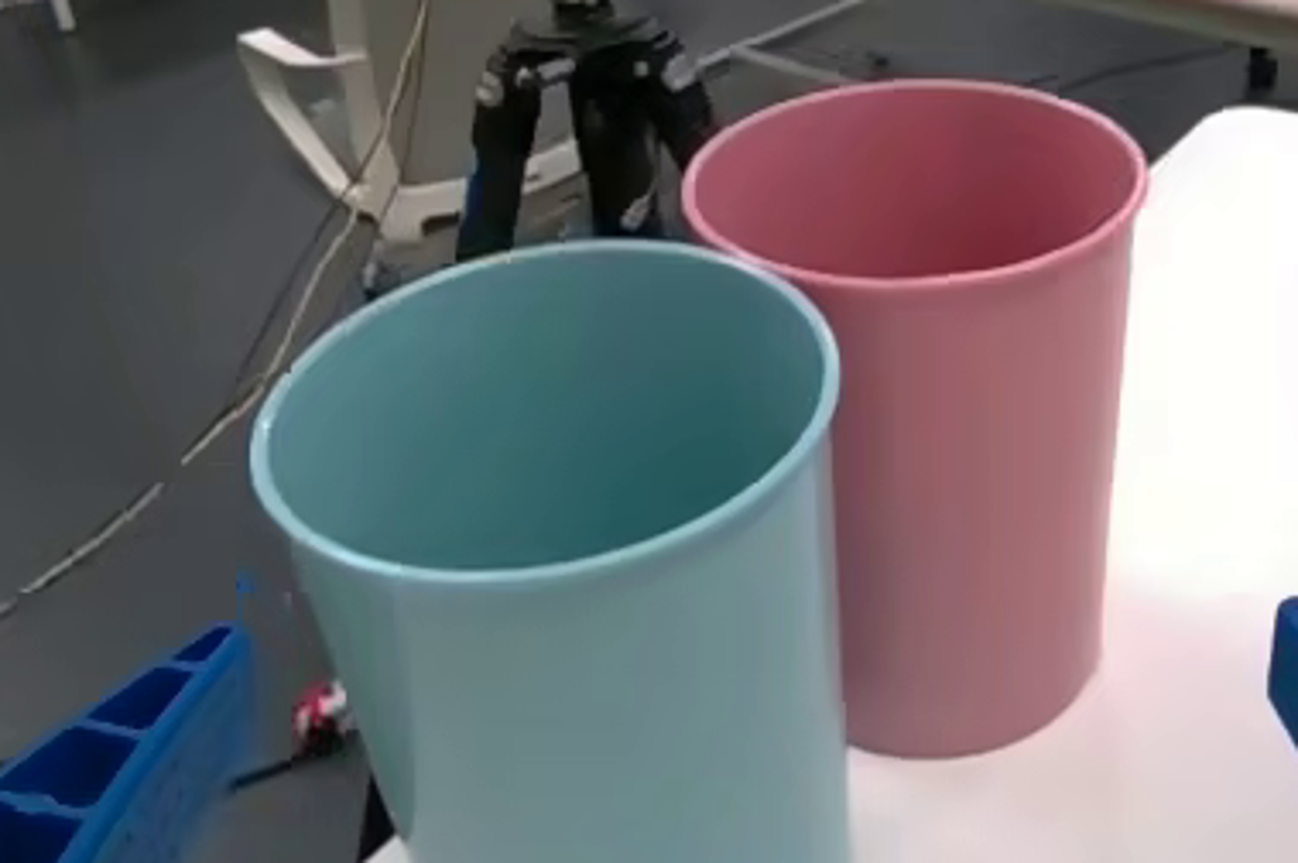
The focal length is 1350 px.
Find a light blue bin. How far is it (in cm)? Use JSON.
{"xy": [577, 587], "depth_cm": 31.5}
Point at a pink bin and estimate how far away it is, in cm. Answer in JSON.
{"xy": [974, 289], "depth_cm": 41.5}
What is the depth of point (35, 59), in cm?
414.0
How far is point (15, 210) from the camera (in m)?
3.138
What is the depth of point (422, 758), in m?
0.354
